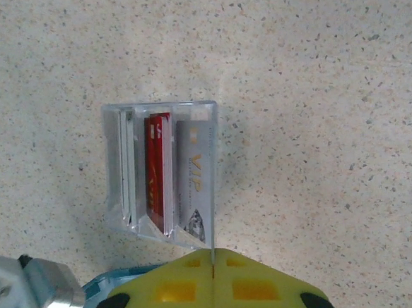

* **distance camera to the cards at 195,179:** 8 inches
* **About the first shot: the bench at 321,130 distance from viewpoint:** 9 inches
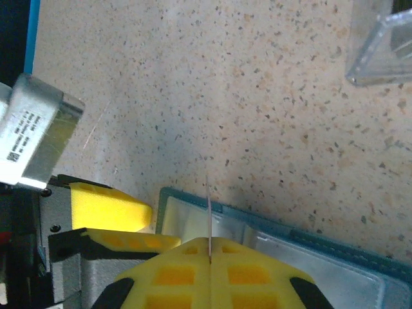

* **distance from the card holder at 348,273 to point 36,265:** 5 inches
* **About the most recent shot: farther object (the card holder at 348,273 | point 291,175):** point 291,175
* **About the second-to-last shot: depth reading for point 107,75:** 11 inches
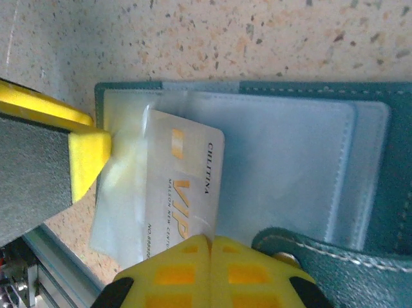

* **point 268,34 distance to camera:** 3 inches
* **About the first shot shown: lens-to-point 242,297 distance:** 3 inches
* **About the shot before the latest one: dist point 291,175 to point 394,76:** 2 inches
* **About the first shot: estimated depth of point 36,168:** 12 inches
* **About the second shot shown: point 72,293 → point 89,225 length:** 3 inches
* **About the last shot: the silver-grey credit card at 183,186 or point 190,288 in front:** point 190,288
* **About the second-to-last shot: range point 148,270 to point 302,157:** 3 inches
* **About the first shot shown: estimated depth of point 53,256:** 12 inches
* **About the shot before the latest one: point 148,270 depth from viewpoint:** 3 inches
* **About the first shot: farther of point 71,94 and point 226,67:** point 71,94
